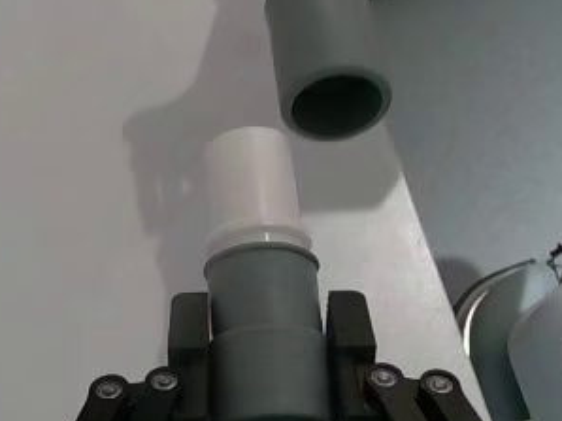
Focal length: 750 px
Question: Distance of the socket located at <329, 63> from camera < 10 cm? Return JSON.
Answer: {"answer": false}

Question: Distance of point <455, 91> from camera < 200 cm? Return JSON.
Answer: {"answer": true}

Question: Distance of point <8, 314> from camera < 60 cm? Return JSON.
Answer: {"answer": true}

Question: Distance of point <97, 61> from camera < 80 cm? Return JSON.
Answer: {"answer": true}

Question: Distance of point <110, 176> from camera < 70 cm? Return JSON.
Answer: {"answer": true}

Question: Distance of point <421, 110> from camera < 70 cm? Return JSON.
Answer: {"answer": false}

